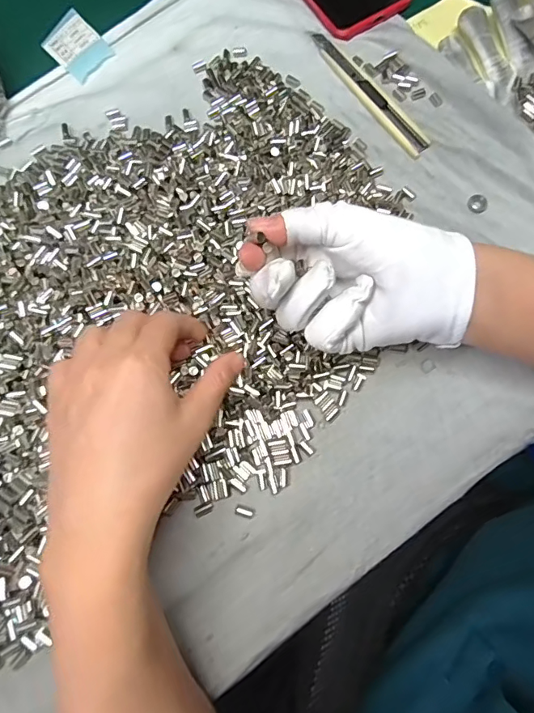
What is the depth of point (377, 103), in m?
0.373
